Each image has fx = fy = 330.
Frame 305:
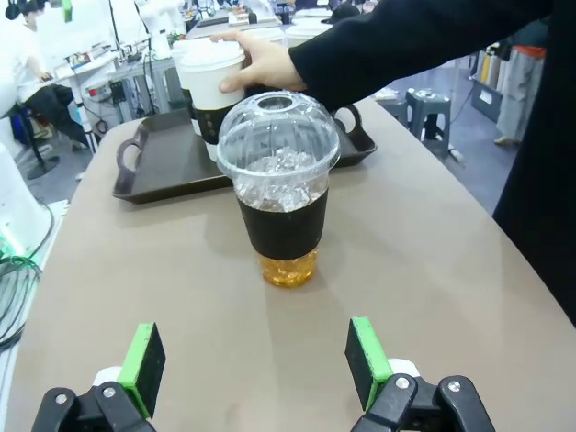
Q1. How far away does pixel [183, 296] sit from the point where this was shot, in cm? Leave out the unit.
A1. 32.0

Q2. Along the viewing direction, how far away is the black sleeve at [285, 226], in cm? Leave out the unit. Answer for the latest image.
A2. 25.2

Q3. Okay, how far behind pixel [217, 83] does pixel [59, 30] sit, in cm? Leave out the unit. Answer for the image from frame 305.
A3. 110.4

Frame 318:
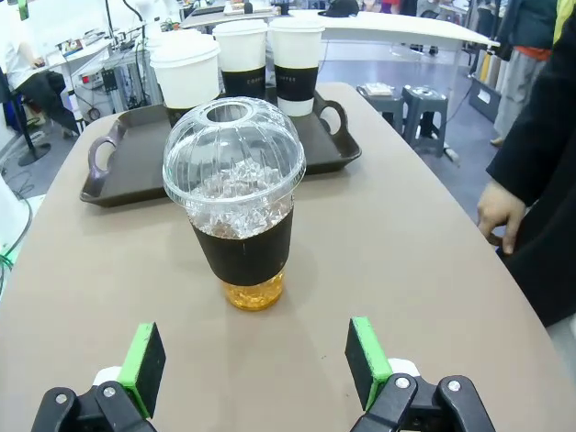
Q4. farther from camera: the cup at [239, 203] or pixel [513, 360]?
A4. pixel [513, 360]

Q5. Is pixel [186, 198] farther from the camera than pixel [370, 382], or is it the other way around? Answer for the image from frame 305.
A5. pixel [186, 198]

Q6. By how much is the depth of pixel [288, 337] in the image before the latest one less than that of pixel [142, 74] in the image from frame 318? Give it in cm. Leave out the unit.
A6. 166.8

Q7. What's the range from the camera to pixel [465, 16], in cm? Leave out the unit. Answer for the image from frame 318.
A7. 360.2

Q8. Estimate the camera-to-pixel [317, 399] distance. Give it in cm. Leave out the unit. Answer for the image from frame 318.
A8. 22.7

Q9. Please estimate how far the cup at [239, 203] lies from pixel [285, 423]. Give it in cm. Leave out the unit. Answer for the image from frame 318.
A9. 16.6

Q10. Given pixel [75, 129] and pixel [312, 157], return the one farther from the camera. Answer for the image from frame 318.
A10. pixel [75, 129]

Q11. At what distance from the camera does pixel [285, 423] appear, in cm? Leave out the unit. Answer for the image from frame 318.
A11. 21.4

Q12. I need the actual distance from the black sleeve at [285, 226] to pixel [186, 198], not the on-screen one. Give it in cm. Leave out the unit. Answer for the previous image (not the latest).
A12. 24.3

